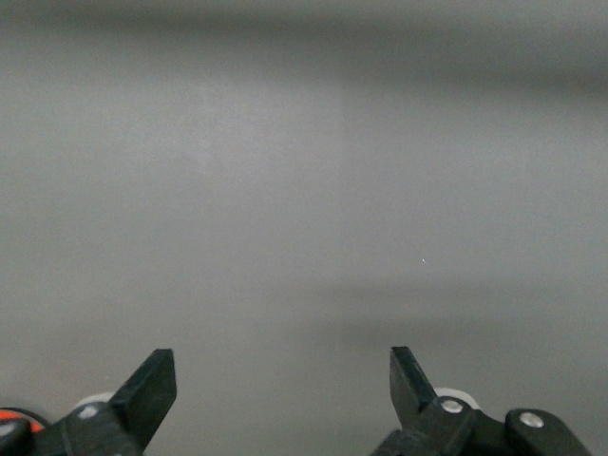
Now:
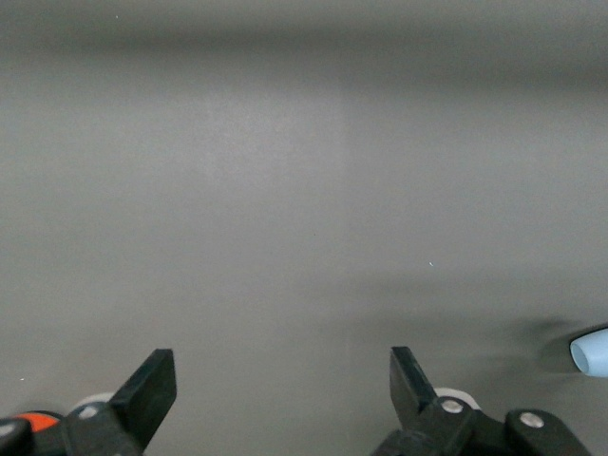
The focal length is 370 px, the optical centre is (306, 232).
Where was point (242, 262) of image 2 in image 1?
[233, 254]
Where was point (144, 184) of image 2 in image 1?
[133, 170]
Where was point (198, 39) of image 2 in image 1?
[195, 21]
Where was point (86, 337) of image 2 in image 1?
[64, 329]
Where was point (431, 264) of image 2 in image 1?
[424, 261]
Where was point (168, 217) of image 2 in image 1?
[157, 204]
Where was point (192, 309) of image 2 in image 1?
[179, 301]
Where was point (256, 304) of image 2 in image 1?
[246, 297]
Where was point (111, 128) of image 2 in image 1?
[99, 109]
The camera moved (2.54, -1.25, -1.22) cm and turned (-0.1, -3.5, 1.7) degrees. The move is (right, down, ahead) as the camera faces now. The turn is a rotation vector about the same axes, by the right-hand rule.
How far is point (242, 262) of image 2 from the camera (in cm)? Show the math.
Same point in image 1: (233, 254)
Lens distortion: small
With the camera's turn undone = (233, 254) rotated by (0.1, 3.5, -1.7) degrees = (257, 255)
Parallax in x = 257 - 242 = 15 px
Pixels from centre = 257 - 306 = -49 px
Depth = (focal length * move right - pixels from centre * move ahead) / parallax = (370 * 2.54 - (-49) * (-1.22)) / 15 = (939.8 - 59.78) / 15 = 880.02 / 15 = 58.7 cm
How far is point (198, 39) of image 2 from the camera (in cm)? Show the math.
Same point in image 1: (195, 21)
Lens distortion: small
With the camera's turn undone = (195, 21) rotated by (0.1, 3.5, -1.7) degrees = (213, 27)
Parallax in x = 213 - 198 = 15 px
Pixels from centre = 213 - 306 = -93 px
Depth = (focal length * move right - pixels from centre * move ahead) / parallax = (370 * 2.54 - (-93) * (-1.22)) / 15 = (939.8 - 113.46) / 15 = 826.34 / 15 = 55.1 cm
